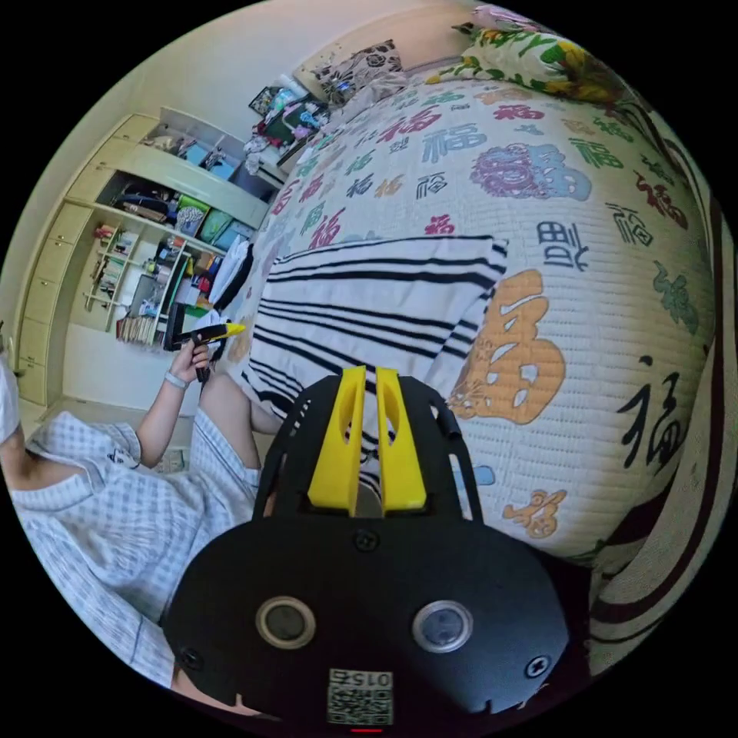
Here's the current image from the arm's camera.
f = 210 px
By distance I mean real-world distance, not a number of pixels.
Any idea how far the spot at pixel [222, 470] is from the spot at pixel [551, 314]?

About 652 millimeters

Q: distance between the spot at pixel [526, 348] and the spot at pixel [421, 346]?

About 122 millimeters

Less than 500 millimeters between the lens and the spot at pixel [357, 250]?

Yes

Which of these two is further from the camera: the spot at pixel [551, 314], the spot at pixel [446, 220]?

The spot at pixel [446, 220]

